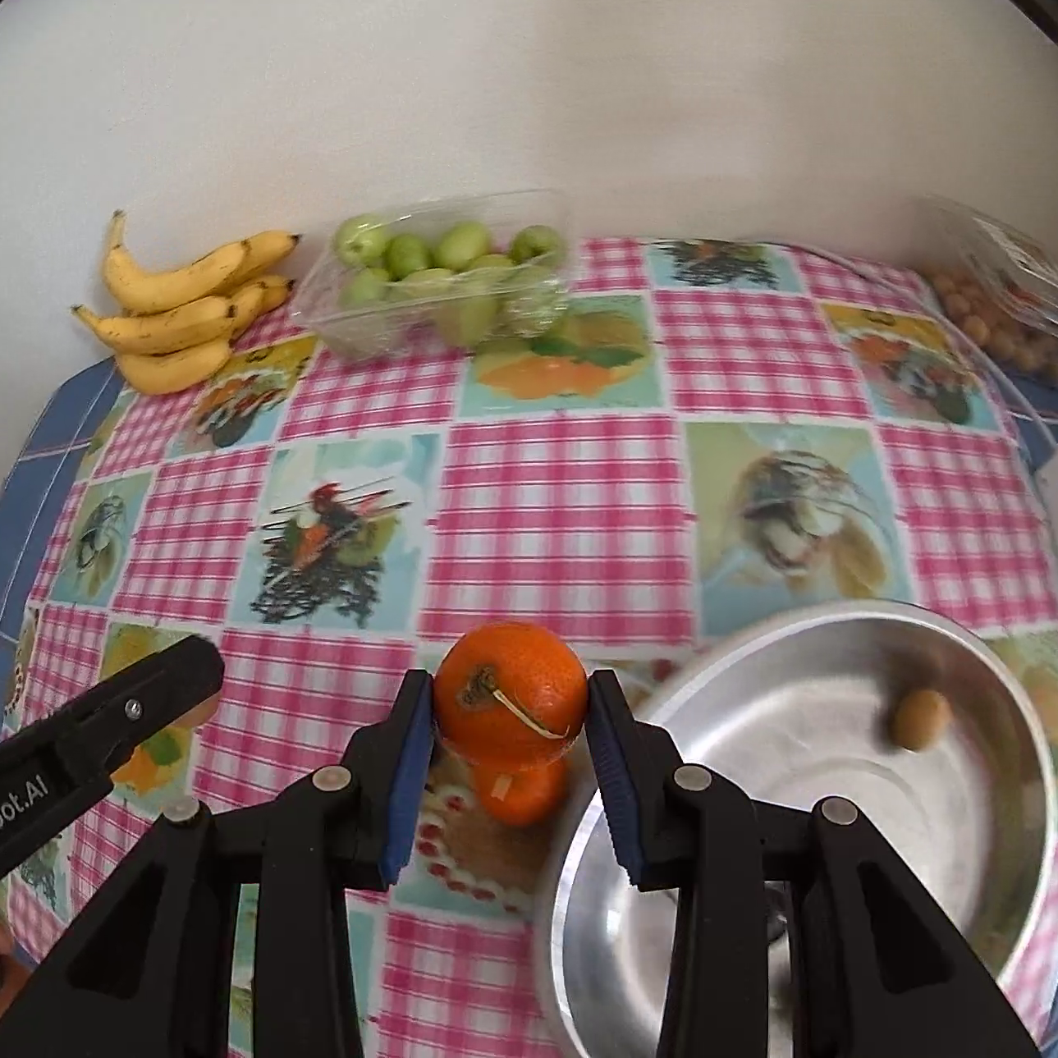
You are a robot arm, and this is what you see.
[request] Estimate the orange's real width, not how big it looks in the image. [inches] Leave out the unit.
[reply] 1.4
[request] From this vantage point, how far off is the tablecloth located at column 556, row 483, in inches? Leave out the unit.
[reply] 9.7
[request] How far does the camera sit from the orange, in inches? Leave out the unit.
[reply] 4.1
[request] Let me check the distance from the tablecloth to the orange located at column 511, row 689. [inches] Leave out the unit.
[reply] 6.2
